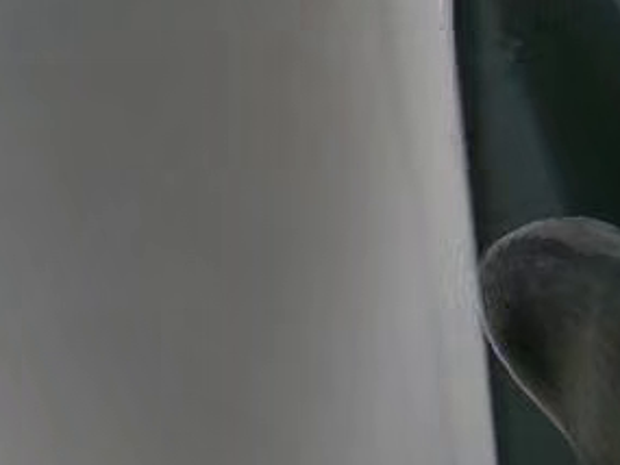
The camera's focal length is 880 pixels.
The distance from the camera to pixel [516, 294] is 3.8 inches.
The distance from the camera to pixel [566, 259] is 3.6 inches.
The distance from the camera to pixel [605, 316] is 3.3 inches.
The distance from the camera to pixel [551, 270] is 3.6 inches.
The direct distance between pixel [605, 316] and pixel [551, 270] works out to 0.4 inches.
